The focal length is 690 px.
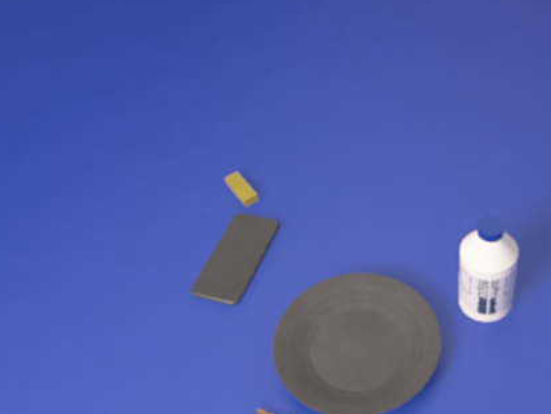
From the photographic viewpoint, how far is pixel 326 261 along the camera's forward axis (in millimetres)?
960

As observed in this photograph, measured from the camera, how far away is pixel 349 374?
32.57 inches

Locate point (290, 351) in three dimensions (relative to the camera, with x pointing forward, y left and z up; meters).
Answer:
(0.854, -0.020, -0.180)

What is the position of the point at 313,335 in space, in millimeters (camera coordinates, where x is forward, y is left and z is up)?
(875, -49, -165)

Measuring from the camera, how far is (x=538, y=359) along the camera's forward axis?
0.80 m

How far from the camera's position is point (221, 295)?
944 mm

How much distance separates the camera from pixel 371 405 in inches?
30.72

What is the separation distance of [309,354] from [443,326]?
0.566 ft

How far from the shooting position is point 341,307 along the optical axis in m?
0.90

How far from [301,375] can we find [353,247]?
0.22 metres

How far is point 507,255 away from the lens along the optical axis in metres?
0.77

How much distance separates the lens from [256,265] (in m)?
0.97

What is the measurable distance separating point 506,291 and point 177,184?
55.7cm

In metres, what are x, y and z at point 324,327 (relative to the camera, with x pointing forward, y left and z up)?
(0.881, -0.063, -0.156)

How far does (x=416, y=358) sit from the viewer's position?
817 mm

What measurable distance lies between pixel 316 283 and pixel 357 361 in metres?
0.14
